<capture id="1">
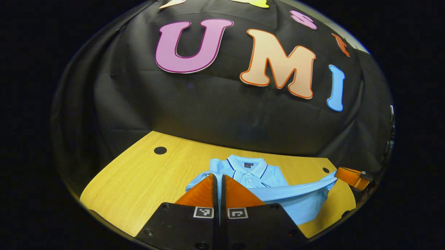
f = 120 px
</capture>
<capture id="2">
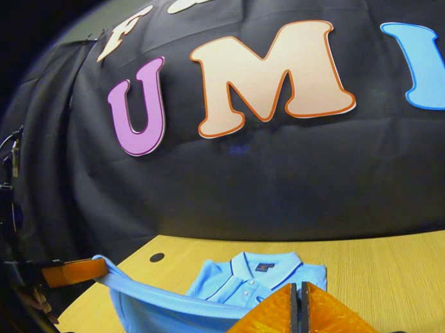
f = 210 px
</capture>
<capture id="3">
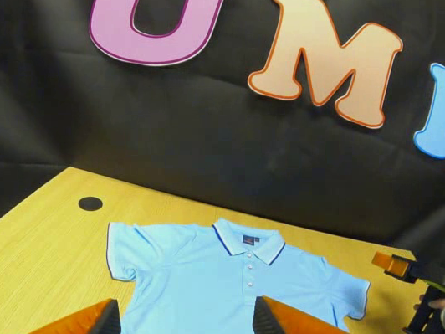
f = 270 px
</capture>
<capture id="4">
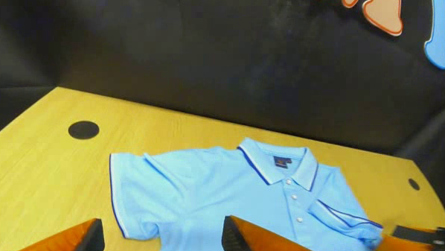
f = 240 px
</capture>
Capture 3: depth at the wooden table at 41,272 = 30 cm
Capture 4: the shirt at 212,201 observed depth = 28 cm
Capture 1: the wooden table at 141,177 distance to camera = 25 cm
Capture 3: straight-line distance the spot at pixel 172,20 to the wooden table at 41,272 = 57 cm
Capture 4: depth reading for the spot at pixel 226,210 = 28 cm
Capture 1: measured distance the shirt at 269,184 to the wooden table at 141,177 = 40 cm
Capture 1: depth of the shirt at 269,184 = 31 cm
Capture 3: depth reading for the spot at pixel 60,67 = 50 cm
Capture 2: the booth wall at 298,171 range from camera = 42 cm
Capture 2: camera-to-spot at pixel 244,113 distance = 44 cm
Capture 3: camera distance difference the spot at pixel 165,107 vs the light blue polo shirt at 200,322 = 24 cm
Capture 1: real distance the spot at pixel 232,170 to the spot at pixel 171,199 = 23 cm
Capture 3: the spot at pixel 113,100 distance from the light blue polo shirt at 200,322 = 52 cm
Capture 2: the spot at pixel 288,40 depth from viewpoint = 38 cm
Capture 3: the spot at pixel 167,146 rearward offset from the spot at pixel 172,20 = 13 cm
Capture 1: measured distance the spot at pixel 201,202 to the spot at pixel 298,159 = 57 cm
